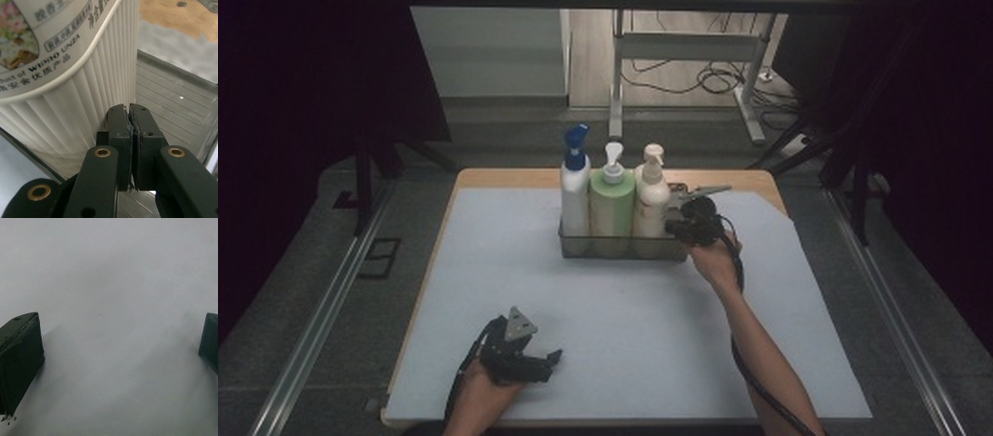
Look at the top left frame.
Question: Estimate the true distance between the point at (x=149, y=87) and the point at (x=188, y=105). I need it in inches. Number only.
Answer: 1.6

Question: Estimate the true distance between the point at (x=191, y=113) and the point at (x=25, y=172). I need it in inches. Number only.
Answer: 5.9

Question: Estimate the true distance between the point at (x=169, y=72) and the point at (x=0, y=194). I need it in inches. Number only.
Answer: 7.3

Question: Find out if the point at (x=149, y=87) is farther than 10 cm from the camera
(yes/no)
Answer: Yes

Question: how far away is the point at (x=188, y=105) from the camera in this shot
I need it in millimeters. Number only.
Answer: 179

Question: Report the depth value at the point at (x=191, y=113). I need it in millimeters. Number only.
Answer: 176

